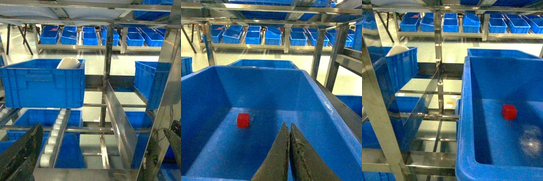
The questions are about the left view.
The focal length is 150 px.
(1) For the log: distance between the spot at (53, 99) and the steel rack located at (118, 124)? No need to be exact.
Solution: 264 mm
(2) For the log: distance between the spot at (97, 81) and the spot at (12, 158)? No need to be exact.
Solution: 933 mm
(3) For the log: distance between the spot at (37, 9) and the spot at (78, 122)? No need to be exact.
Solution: 792 mm
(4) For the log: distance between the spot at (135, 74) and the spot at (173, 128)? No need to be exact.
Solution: 867 mm
